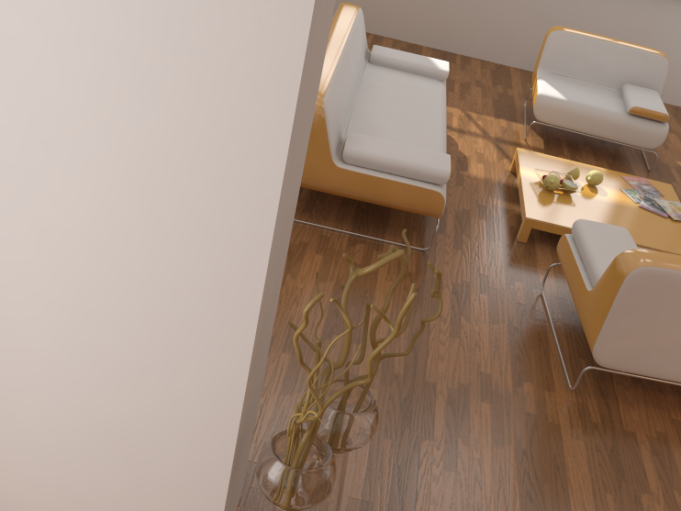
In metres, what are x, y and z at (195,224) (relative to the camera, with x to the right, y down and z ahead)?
(-0.30, -0.06, 1.67)

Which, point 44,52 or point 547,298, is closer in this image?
point 44,52

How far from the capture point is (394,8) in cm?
724

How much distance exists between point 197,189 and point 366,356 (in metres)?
1.77

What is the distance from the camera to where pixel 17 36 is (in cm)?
152

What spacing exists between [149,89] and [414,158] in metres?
2.56

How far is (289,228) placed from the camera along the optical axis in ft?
6.48

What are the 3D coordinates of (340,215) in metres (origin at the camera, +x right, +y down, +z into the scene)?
(0.00, -0.21, 4.26)

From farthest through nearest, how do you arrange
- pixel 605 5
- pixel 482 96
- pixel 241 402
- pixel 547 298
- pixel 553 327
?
pixel 605 5 → pixel 482 96 → pixel 547 298 → pixel 553 327 → pixel 241 402

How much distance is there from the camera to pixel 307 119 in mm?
1781

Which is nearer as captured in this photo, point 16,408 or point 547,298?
point 16,408

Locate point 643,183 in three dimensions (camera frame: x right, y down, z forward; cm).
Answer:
(188, -45, 508)

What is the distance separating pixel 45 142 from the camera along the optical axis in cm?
162

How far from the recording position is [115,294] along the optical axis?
1.78 m

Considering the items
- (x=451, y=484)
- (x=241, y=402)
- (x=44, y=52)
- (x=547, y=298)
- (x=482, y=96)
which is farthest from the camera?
(x=482, y=96)

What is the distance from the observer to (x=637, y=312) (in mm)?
3076

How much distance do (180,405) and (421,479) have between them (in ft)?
3.70

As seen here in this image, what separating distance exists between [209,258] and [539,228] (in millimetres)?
2963

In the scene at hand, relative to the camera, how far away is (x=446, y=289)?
3.83 meters

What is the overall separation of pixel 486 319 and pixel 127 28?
8.28ft

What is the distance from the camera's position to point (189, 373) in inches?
73.3

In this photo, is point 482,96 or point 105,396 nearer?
point 105,396

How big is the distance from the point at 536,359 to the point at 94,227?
229cm
